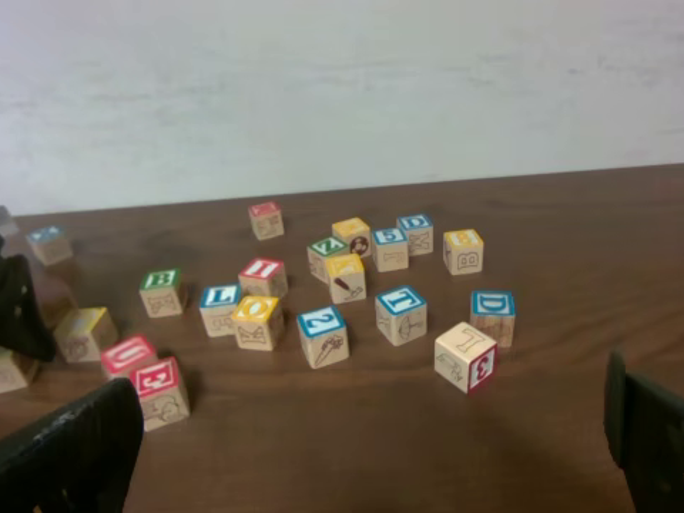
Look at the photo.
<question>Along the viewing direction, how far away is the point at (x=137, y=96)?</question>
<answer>about 56.2 centimeters</answer>
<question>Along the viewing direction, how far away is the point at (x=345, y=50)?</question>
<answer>about 53.6 centimeters</answer>
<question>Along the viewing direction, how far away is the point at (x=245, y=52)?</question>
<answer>about 53.7 centimeters</answer>
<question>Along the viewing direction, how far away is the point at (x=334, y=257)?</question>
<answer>about 40.9 centimeters</answer>
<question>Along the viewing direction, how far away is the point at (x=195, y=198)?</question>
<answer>about 63.0 centimeters</answer>
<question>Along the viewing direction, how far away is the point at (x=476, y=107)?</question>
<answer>about 56.7 centimeters</answer>
